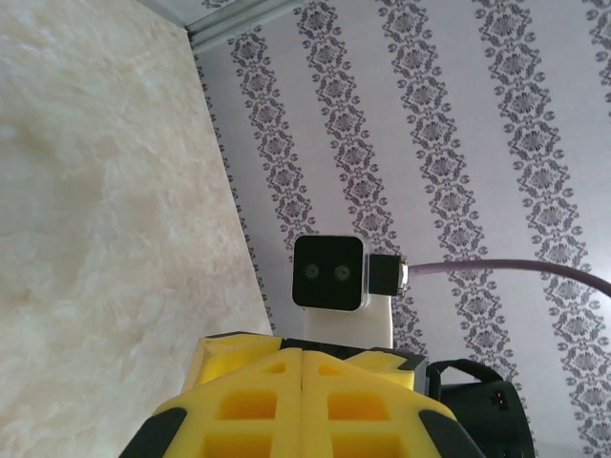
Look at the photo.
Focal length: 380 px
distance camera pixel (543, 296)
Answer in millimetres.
Roughly 593 millimetres.
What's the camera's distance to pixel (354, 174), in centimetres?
Roughly 65.6 centimetres.
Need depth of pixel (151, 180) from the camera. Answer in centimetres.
Roughly 44.7 centimetres.
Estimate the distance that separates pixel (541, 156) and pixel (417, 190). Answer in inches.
Roughly 7.4 inches.
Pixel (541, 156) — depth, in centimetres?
Roughly 56.9 centimetres.
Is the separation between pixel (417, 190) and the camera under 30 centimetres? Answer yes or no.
No.
